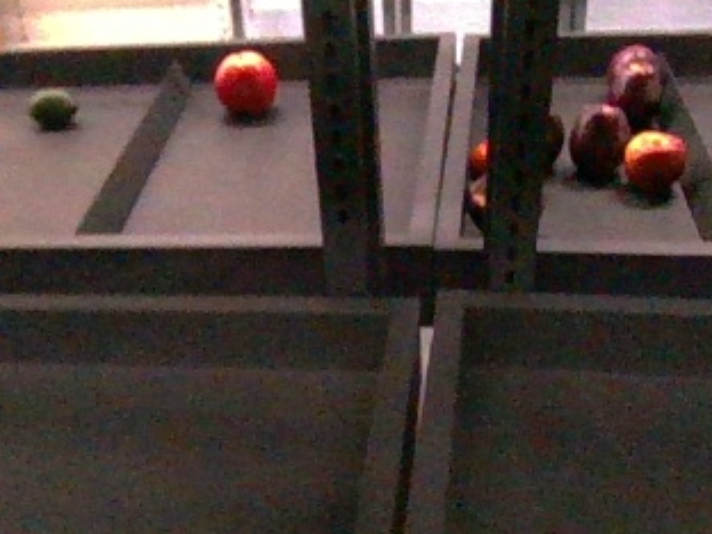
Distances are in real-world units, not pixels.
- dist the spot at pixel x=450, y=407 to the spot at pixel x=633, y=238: 43.6cm.
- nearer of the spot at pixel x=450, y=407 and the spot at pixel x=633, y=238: The spot at pixel x=450, y=407.
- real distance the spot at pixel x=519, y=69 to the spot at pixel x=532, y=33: 3.1cm.
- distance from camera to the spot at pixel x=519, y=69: 76.5cm.
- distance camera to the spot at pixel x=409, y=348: 81.1cm.
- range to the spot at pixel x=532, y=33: 74.9cm.
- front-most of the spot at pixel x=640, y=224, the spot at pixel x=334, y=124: The spot at pixel x=334, y=124.
